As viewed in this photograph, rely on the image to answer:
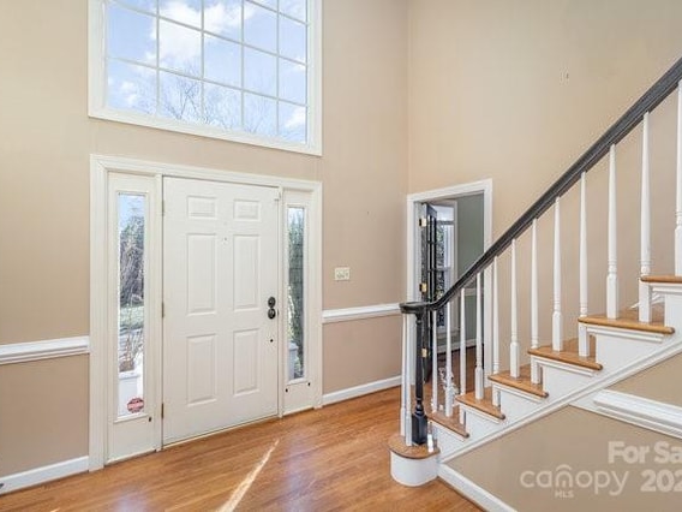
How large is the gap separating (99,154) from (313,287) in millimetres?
1896

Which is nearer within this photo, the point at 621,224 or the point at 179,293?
the point at 621,224

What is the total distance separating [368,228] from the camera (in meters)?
3.84

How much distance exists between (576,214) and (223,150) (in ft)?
8.77

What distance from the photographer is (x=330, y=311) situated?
360 centimetres

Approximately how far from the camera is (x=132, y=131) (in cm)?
266

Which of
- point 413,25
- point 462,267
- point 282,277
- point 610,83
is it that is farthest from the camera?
point 462,267

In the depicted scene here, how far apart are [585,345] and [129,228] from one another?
2851mm

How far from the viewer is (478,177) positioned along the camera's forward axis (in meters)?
3.34

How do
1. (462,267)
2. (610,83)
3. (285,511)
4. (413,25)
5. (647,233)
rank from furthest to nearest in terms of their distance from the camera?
(462,267), (413,25), (610,83), (285,511), (647,233)

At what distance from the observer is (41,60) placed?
2379mm

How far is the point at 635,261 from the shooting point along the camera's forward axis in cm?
239

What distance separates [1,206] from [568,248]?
12.0 ft

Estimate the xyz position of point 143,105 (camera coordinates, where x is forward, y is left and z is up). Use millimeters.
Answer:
(2766, 1409, 1076)

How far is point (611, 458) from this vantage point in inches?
63.0

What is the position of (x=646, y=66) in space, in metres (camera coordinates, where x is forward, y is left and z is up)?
(2.37, -1.92, 1.19)

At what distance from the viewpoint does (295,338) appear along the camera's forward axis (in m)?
3.46

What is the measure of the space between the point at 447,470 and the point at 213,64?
11.0 feet

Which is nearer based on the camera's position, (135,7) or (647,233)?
(647,233)

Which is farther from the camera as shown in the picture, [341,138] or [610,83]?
[341,138]

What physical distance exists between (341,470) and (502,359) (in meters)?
1.55

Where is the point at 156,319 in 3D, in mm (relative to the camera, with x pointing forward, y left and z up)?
(2786, 1325, -453)

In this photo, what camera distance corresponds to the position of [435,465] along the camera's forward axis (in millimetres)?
2372
